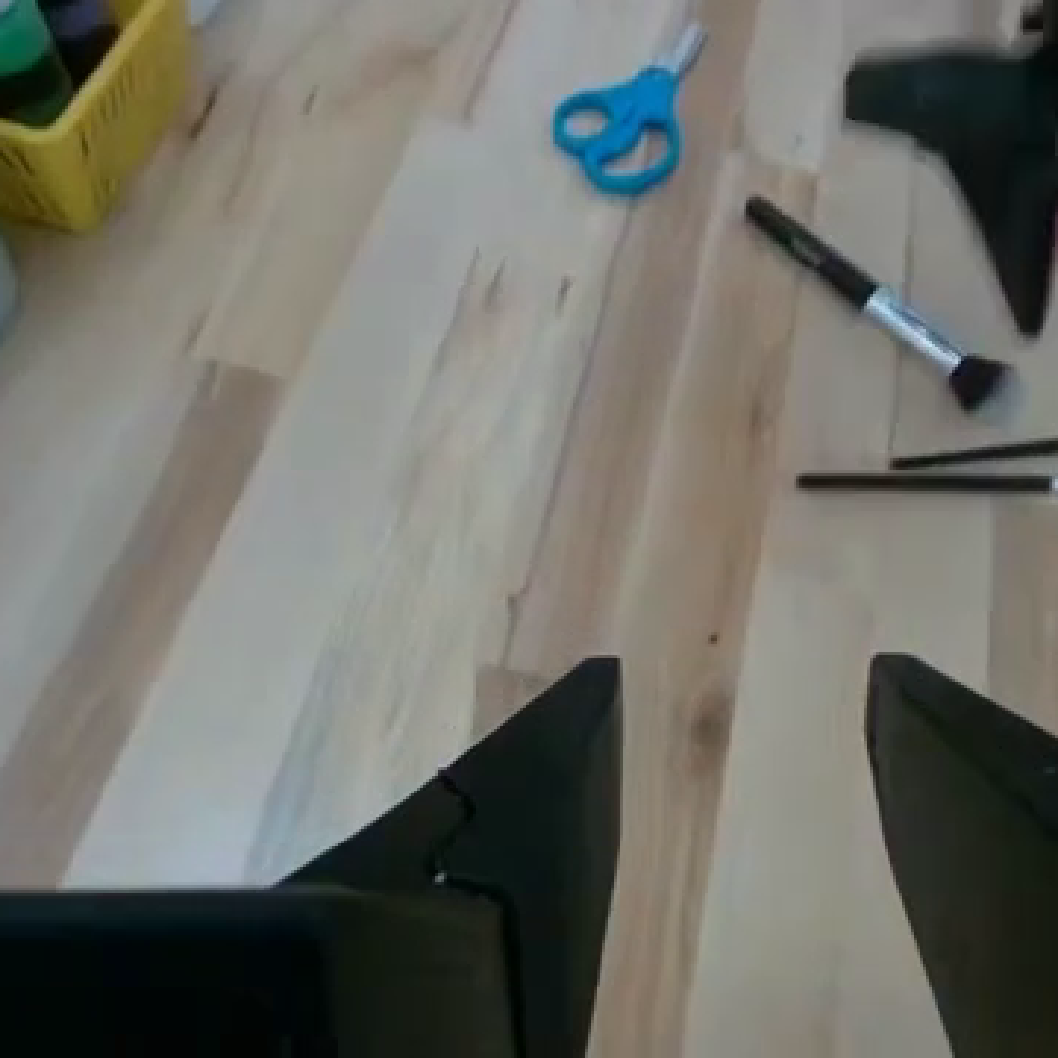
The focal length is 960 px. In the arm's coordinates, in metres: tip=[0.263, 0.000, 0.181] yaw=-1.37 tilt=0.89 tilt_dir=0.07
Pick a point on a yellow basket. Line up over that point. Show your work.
Yellow basket: pixel (57, 171)
Going straight down, the gripper lands at: (607, 941)
Gap right in the image ~ -0.196 m
Gap up in the image ~ 0.226 m
Image right, in the arm's axes = (cos(yaw), sin(yaw)) = (cos(-1.37), sin(-1.37)) = (0.199, -0.980)
Image up, in the arm's axes = (-sin(yaw), cos(yaw)) = (0.980, 0.199)
Move = gap right * image right + gap up * image up = -0.196 * (0.199, -0.980) + 0.226 * (0.980, 0.199) = (0.182, 0.237) m
New position = tip + move = (0.263, 0.000) + (0.182, 0.237) = (0.445, 0.237) m
Length of the move = sqrt(0.182**2 + 0.237**2) = 0.299 m
Lined up to begin with (within 0.02 m)? 0.299 >= 0.02, so no
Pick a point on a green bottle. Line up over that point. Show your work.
Green bottle: pixel (10, 74)
Going straight down, the gripper lands at: (607, 941)
Gap right in the image ~ -0.203 m
Gap up in the image ~ 0.236 m
Image right, in the arm's axes = (cos(yaw), sin(yaw)) = (cos(-1.37), sin(-1.37)) = (0.199, -0.980)
Image up, in the arm's axes = (-sin(yaw), cos(yaw)) = (0.980, 0.199)
Move = gap right * image right + gap up * image up = -0.203 * (0.199, -0.980) + 0.236 * (0.980, 0.199) = (0.191, 0.246) m
New position = tip + move = (0.263, 0.000) + (0.191, 0.246) = (0.454, 0.246) m
Length of the move = sqrt(0.191**2 + 0.246**2) = 0.311 m
Lined up to begin with (within 0.02 m)? 0.311 >= 0.02, so no
